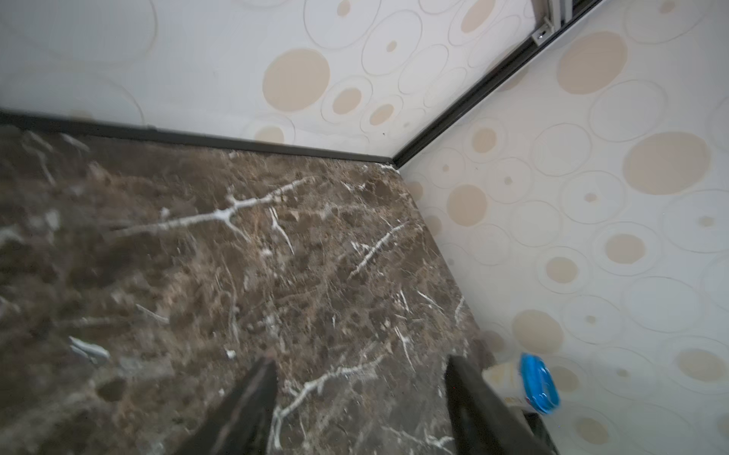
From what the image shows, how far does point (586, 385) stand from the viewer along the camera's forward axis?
57.9cm

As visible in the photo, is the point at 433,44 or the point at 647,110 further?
the point at 647,110

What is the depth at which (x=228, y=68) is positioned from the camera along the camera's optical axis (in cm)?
31.4

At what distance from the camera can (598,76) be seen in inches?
19.87

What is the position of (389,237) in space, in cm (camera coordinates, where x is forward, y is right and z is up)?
(54.1, 6.0, -1.9)

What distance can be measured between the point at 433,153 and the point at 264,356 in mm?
636

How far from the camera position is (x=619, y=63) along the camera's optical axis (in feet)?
1.592

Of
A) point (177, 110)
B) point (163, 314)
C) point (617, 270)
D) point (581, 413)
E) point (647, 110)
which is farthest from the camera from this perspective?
point (581, 413)

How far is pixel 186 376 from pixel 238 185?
0.216m

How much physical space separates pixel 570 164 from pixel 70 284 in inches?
30.80

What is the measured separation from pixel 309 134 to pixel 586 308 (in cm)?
68.8

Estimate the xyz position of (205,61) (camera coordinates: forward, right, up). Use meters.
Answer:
(0.294, -0.179, 0.179)

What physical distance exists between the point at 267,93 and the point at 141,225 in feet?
0.763

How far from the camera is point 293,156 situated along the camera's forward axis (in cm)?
44.9

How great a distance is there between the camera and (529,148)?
1.930 feet

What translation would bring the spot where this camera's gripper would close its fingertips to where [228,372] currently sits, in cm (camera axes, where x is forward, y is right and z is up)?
(15.3, -12.9, -8.1)

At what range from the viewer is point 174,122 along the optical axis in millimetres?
334

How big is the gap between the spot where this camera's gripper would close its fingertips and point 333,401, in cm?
25.8

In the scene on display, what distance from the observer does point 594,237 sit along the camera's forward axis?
1.766 ft

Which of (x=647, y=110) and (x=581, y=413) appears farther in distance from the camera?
(x=581, y=413)

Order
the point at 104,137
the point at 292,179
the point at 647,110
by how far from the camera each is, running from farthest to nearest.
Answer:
the point at 647,110
the point at 292,179
the point at 104,137

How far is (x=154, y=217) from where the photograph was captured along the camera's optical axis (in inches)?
10.36

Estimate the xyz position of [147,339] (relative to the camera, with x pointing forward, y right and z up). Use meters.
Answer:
(0.220, -0.184, -0.090)

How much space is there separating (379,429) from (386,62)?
0.513m

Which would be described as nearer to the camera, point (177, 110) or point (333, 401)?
point (333, 401)

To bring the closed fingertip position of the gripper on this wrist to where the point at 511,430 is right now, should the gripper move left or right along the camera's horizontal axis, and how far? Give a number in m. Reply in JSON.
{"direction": "right", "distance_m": 0.036}

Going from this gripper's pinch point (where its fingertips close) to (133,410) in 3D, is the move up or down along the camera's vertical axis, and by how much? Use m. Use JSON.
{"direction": "down", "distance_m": 0.082}
